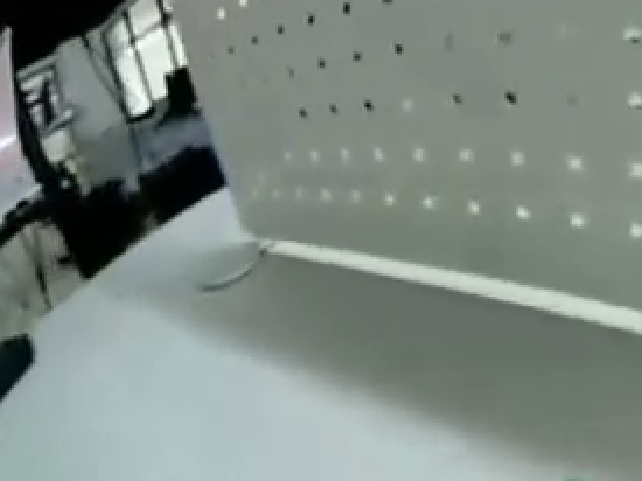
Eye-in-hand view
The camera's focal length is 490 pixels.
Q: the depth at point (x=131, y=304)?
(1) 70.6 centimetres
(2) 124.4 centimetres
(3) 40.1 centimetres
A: (3) 40.1 centimetres
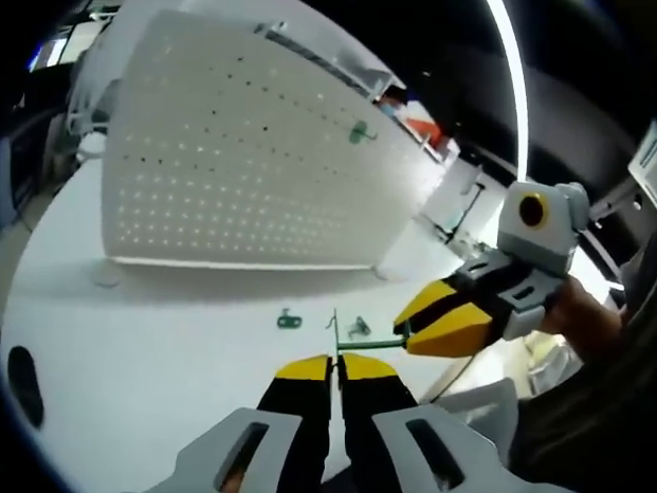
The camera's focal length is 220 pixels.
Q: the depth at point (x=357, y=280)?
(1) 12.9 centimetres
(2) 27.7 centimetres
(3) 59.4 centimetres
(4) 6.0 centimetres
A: (3) 59.4 centimetres
